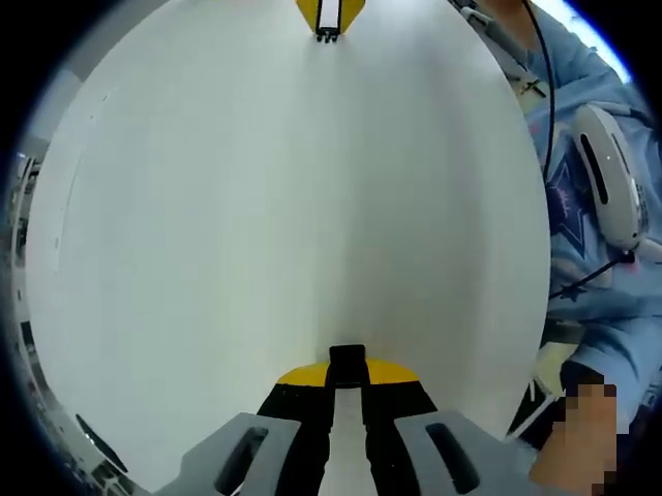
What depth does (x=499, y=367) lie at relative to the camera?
0.412 feet

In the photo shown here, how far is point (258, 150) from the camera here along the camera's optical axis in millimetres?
117

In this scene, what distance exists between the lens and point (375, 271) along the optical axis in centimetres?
12.0

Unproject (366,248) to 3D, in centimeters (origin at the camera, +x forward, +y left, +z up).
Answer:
(12.0, -1.4, 0.6)

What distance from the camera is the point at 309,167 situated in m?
0.120

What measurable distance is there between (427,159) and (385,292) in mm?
91

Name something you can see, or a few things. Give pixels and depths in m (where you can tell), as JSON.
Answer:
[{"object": "buckle", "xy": [347, 358], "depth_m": 0.112}, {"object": "white table", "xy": [259, 207], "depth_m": 0.116}, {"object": "light blue sleeve", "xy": [602, 318]}]

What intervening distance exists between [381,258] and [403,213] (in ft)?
0.100

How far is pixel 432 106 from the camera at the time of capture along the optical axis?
12.9cm

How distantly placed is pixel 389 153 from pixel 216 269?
0.414ft

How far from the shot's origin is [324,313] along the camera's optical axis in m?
0.117

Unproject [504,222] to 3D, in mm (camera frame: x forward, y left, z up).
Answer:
(129, -123, 28)

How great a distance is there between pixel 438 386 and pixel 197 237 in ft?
0.606

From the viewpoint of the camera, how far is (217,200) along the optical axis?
0.375ft

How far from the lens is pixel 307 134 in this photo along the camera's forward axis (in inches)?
4.74
